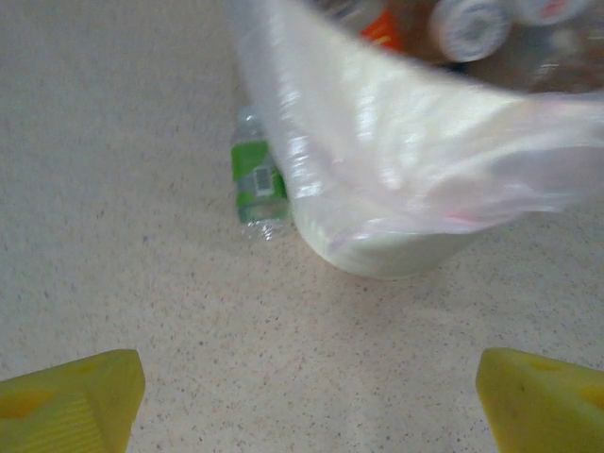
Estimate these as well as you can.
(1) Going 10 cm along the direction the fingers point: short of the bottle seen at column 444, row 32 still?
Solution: Yes.
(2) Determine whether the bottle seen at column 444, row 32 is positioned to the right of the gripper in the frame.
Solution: Yes.
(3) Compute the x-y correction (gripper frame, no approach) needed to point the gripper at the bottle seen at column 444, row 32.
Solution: 6.6 cm to the right, then 8.0 cm up.
